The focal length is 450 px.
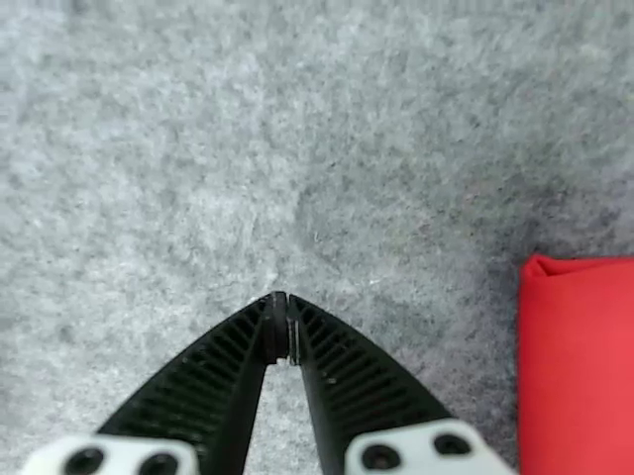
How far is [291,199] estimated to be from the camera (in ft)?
0.403

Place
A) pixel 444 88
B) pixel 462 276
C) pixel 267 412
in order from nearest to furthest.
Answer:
pixel 444 88
pixel 462 276
pixel 267 412

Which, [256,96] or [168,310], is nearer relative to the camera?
[256,96]

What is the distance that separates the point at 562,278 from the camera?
117mm

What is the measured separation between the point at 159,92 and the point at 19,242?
63 mm

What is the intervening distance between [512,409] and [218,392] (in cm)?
11.7

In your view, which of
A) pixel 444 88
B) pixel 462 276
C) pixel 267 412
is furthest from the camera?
pixel 267 412

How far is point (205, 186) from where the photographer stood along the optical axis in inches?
4.78

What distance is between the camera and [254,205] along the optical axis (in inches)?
4.87

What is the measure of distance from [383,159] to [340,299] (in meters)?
0.045

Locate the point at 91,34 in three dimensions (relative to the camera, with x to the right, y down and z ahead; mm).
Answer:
(-49, -46, 105)

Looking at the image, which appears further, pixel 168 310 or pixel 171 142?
pixel 168 310

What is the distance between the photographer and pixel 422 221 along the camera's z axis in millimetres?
126

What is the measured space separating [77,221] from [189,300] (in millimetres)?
39

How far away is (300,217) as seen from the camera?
12.5 centimetres

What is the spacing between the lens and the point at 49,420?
163mm

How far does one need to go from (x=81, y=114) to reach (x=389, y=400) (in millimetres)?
99

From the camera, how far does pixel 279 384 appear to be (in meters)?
0.154

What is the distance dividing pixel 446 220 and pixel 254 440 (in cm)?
10.7

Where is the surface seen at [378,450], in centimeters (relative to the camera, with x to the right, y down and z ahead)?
(1.2, 3.6, 7.4)

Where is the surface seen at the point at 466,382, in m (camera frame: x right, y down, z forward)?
(0.055, 0.051, 0.153)

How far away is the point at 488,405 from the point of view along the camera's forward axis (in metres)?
0.157
